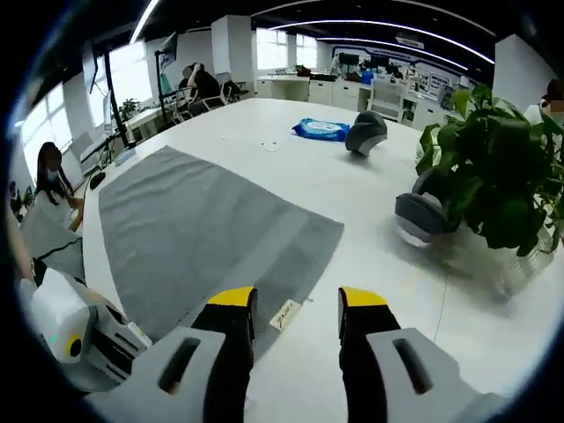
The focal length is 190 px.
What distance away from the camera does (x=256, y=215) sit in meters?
0.303

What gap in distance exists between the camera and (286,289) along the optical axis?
0.210 meters

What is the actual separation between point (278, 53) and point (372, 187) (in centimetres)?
633.5

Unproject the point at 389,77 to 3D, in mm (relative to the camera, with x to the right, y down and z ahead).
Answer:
(1627, -2122, 2221)

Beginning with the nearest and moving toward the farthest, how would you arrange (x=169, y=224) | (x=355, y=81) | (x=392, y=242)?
(x=392, y=242), (x=169, y=224), (x=355, y=81)

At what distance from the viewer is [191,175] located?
15.86 inches

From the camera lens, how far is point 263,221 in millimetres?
293

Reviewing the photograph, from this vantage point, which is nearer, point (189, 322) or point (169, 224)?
point (189, 322)

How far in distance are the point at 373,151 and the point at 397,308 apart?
42.8cm

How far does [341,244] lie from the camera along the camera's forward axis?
25.7 centimetres

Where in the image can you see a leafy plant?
(494, 176)

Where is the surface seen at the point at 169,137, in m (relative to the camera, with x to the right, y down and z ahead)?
(-0.551, -0.312, 0.667)

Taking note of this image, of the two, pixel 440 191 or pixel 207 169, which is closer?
pixel 440 191

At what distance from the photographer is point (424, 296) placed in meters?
0.181

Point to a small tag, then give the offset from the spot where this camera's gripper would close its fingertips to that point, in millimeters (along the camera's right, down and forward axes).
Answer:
(285, 313), offset (-19, 67, 59)

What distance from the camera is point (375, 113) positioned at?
0.452 m

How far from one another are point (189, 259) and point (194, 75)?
2786 millimetres

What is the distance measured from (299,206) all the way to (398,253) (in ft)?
0.592

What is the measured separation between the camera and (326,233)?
0.273 metres

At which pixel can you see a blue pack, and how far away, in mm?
(320, 130), 530 mm
